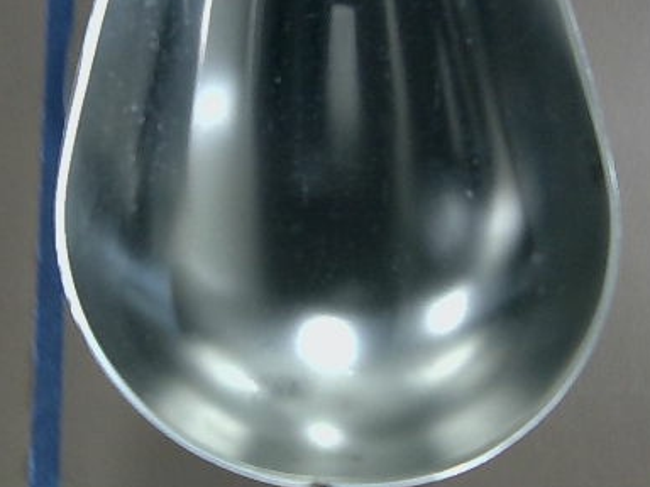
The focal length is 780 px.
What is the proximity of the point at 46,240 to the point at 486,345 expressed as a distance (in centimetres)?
15.9

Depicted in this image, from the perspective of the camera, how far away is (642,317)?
26.7cm

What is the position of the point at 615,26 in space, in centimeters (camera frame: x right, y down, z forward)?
(10.1, -7.6, 27.7)

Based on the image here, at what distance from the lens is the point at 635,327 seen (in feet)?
0.874

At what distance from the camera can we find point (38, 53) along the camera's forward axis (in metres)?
0.269

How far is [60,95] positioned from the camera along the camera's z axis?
26.8 centimetres

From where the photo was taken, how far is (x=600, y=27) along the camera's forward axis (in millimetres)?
277

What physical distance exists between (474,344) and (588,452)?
11.2 cm

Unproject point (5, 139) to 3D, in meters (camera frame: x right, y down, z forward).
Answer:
(-0.111, -0.036, 0.265)

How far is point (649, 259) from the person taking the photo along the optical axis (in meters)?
0.269

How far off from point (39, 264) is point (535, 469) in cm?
17.6

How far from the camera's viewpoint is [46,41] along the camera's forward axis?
26.9 cm

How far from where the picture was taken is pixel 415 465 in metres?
0.153

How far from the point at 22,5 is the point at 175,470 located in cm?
17.1

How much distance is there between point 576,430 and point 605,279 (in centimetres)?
11.8

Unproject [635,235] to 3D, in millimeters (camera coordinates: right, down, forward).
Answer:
(103, -3, 270)

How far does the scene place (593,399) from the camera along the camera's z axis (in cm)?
26.3

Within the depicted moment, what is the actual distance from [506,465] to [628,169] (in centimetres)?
10.7
